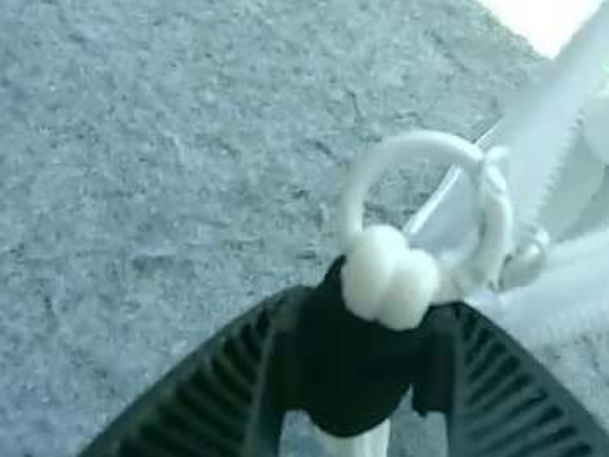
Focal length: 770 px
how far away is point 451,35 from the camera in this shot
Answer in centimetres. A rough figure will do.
approx. 35 cm

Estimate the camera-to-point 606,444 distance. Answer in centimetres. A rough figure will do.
approx. 9 cm

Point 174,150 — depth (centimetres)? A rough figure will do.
approx. 30 cm

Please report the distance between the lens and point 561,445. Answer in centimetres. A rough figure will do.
approx. 9 cm

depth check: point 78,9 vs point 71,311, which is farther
point 78,9

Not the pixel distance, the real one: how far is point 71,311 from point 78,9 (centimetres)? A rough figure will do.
approx. 14 cm

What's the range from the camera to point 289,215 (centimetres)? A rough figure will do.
approx. 29 cm

